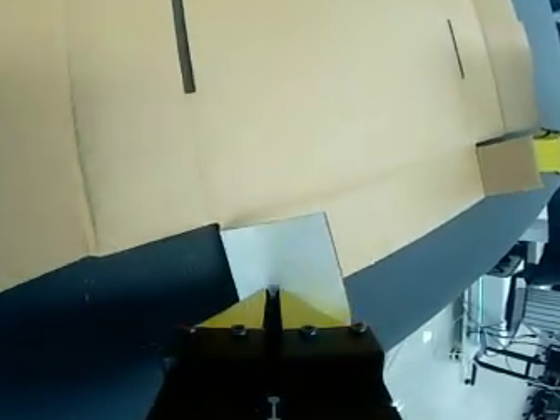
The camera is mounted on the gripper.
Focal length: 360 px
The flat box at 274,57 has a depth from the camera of 5.3 inches.
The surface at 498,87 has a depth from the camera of 9.4 inches.
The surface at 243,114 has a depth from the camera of 5.1 inches.
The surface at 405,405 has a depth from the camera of 59.8 inches.
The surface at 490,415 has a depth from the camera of 93.1 inches.
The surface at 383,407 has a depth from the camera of 2.6 inches.
